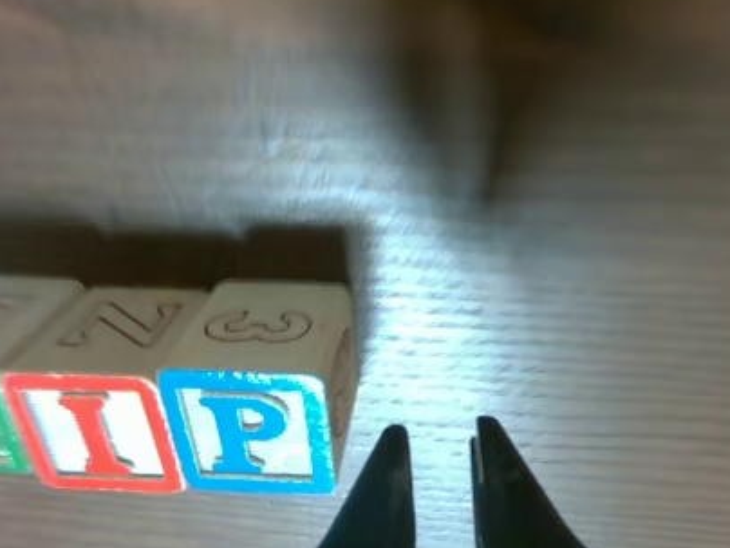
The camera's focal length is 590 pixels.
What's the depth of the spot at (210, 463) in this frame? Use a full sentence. The estimated depth of the spot at (210, 463) from the camera is 11.7cm.
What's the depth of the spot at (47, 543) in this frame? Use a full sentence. The estimated depth of the spot at (47, 543) from the camera is 18.8cm.
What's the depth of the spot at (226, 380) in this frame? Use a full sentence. The estimated depth of the spot at (226, 380) from the camera is 10.6cm.
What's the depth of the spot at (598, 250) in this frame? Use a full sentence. The estimated depth of the spot at (598, 250) from the camera is 11.7cm.
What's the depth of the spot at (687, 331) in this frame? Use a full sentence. The estimated depth of the spot at (687, 331) from the camera is 12.3cm.
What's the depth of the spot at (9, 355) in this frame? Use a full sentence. The estimated depth of the spot at (9, 355) from the camera is 11.6cm.
